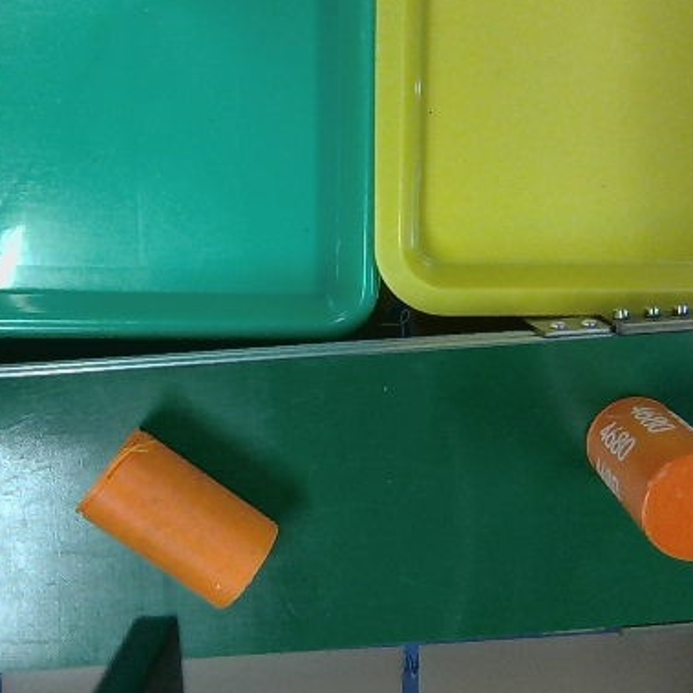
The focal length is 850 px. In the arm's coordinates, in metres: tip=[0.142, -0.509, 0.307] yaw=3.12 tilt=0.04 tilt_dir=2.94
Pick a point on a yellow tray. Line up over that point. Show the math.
Yellow tray: pixel (637, 81)
Spot straight below the gripper: (379, 386)
Offset right in the image: about 0.142 m
Offset up in the image: about 0.148 m
Image right, in the arm's axes = (cos(yaw), sin(yaw)) = (cos(3.12), sin(3.12)) = (-1.000, 0.022)
Image up, in the arm's axes = (-sin(yaw), cos(yaw)) = (-0.022, -1.000)
Move = offset right * image right + offset up * image up = 0.142 * (-1.000, 0.022) + 0.148 * (-0.022, -1.000) = (-0.145, -0.145) m
Target = tip + move = (0.142, -0.509) + (-0.145, -0.145) = (-0.003, -0.654) m
Length of the move = sqrt((-0.145)^2 + (-0.145)^2) = 0.205 m
Already lined up (within 0.02 m)? 0.205 >= 0.02, so no
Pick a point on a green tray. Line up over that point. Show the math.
Green tray: pixel (117, 77)
Spot straight below the gripper: (379, 386)
Offset right in the image: about -0.129 m
Offset up in the image: about 0.152 m
Image right, in the arm's axes = (cos(yaw), sin(yaw)) = (cos(3.12), sin(3.12)) = (-1.000, 0.022)
Image up, in the arm's axes = (-sin(yaw), cos(yaw)) = (-0.022, -1.000)
Move = offset right * image right + offset up * image up = -0.129 * (-1.000, 0.022) + 0.152 * (-0.022, -1.000) = (0.126, -0.155) m
Target = tip + move = (0.142, -0.509) + (0.126, -0.155) = (0.268, -0.664) m
Length of the move = sqrt(0.126^2 + (-0.155)^2) = 0.200 m
Already lined up (within 0.02 m)? 0.200 >= 0.02, so no
